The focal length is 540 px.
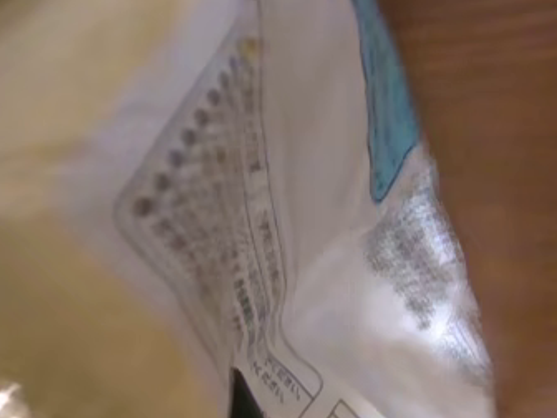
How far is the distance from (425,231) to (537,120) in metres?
0.057

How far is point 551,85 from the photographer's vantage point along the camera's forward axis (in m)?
0.190

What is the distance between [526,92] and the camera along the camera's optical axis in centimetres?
19.6

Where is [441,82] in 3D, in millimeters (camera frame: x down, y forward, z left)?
(-49, 216, -62)

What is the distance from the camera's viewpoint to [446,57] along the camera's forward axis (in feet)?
0.698

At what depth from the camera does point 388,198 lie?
22.3 centimetres

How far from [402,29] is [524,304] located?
11.6 centimetres

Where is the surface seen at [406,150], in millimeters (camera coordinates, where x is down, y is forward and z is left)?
(-24, 225, -51)

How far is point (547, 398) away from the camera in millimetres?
205

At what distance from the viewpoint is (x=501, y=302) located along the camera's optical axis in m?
0.212

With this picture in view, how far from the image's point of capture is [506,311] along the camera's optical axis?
0.211 metres

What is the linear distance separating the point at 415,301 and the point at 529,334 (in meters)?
0.041

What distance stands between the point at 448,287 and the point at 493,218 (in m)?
0.032

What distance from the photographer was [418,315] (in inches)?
8.63

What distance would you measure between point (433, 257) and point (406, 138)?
49mm

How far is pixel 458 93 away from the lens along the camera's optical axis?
8.34 inches

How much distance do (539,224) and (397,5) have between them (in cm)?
10.1

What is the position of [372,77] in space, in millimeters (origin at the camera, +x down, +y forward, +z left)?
(-54, 225, -37)
